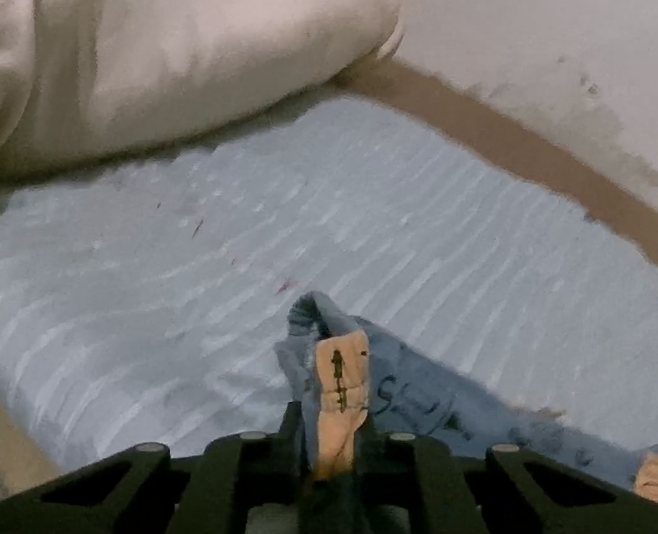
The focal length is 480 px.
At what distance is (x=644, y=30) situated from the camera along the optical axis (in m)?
1.01

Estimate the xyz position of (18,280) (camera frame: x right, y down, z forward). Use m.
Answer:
(-0.156, 0.004, 0.202)

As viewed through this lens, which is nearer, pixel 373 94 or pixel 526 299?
pixel 526 299

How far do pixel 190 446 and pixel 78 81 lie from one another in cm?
25.4

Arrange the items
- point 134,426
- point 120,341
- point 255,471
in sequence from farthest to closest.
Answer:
point 120,341
point 134,426
point 255,471

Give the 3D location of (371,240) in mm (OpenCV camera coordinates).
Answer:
(33, -20, 362)

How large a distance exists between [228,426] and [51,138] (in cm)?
23.6

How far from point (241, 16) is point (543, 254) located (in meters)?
0.38

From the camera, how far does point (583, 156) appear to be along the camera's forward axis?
1264 millimetres

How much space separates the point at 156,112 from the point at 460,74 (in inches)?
50.22

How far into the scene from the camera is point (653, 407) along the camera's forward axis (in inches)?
11.80

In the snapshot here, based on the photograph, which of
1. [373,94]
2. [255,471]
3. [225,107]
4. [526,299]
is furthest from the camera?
[373,94]

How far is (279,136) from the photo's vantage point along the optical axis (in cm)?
48.2

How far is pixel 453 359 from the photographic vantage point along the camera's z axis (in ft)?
0.89

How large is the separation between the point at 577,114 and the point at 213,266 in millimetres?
1329

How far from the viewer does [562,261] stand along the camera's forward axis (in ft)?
1.48

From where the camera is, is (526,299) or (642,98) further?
(642,98)

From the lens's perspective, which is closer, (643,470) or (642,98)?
(643,470)

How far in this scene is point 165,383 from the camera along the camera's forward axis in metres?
0.19

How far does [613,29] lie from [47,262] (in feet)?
4.78

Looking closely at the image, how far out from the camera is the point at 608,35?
3.549 feet

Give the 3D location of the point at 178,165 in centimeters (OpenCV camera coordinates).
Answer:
(-12.4, -8.5, 37.5)

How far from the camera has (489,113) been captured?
1207 millimetres
